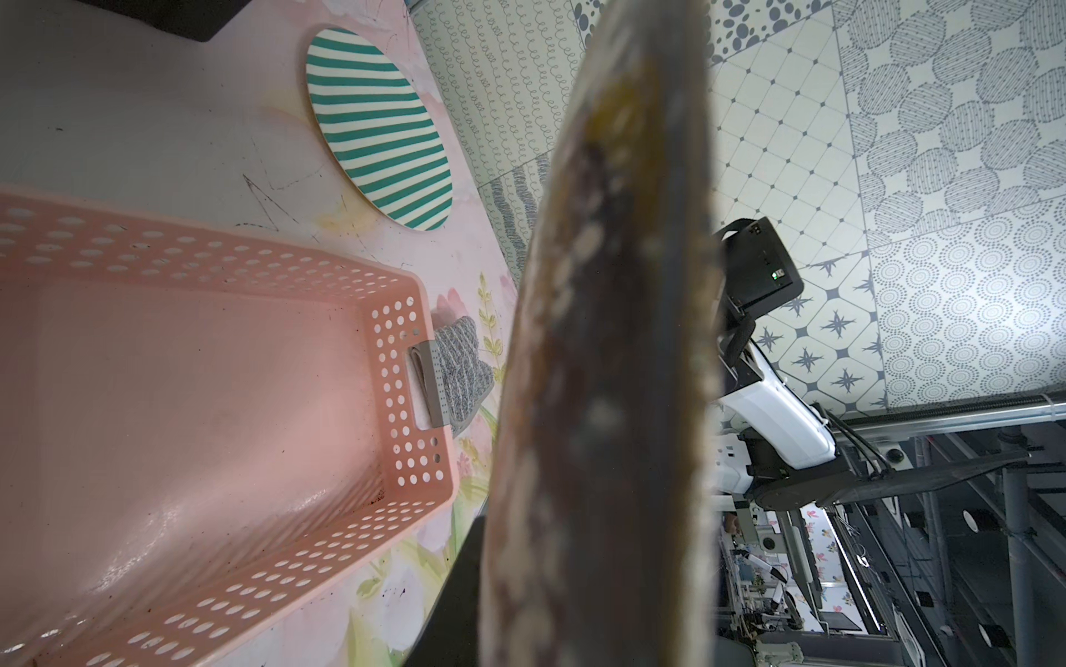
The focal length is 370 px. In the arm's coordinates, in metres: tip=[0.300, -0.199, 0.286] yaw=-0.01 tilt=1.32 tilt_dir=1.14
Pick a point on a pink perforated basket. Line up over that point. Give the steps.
Pink perforated basket: pixel (220, 459)
Where the gripper would land: (127, 576)
Error right in the picture ≈ 0.019 m
Error up in the picture ≈ 0.065 m
Picture right, in the arm's axes = (cos(yaw), sin(yaw)) = (cos(-0.01), sin(-0.01)) = (1.000, -0.010)
Picture up, in the arm's axes = (-sin(yaw), cos(yaw)) = (0.010, 1.000)
Move = error right × picture right + error up × picture up = 0.019 × (1.000, -0.010) + 0.065 × (0.010, 1.000) = (0.020, 0.065) m
New position = tip + move = (0.300, -0.199) + (0.020, 0.065) = (0.320, -0.134) m
Distance to move = √(0.020² + 0.065²) = 0.068 m
Lined up before moving (within 0.02 m)? 0.068 ≥ 0.02, so no
